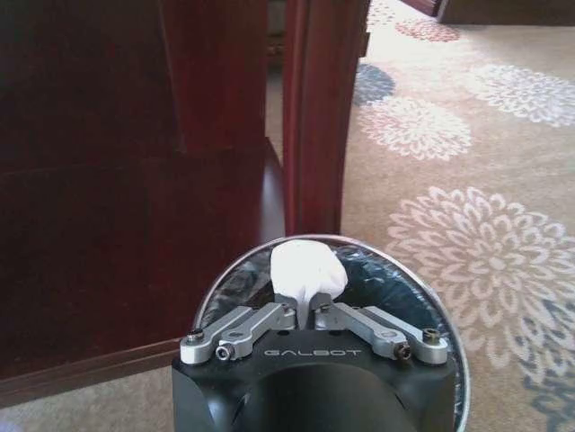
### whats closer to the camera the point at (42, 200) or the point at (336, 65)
The point at (336, 65)

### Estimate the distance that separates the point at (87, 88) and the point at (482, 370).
Around 82.3 cm

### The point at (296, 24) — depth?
Around 30.8 cm

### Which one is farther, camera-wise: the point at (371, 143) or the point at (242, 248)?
The point at (371, 143)

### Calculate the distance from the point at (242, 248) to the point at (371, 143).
Around 56.2 cm

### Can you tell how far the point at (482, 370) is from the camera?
Around 55.4 cm

